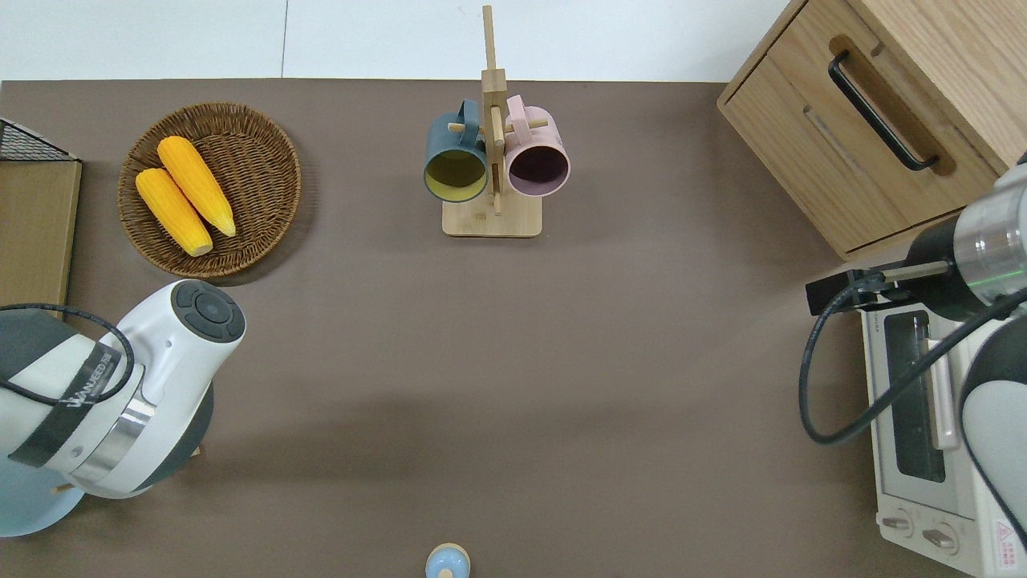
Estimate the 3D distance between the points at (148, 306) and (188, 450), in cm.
12.7
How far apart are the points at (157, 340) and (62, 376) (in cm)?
7.0
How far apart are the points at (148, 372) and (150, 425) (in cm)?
4.3
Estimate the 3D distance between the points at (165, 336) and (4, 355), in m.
0.100
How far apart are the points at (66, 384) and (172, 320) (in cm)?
8.3
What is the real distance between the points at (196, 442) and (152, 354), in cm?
8.3
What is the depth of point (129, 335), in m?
0.477
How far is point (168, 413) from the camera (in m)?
0.447
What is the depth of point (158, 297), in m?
0.474
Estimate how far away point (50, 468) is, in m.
0.416
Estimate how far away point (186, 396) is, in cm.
46.0
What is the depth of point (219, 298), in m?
0.505
